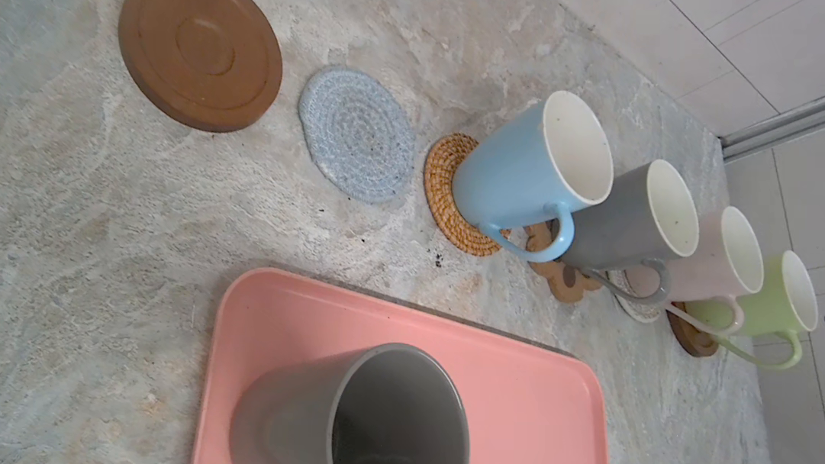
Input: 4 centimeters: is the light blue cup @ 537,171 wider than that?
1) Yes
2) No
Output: 1)
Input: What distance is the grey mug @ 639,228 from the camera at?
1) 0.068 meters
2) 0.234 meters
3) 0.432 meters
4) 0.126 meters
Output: 3)
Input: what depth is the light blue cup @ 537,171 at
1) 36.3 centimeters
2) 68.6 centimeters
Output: 1)
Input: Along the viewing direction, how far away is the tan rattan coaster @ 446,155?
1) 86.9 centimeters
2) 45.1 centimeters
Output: 2)
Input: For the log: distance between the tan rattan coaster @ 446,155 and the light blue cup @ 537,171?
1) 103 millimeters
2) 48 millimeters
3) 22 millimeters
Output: 1)
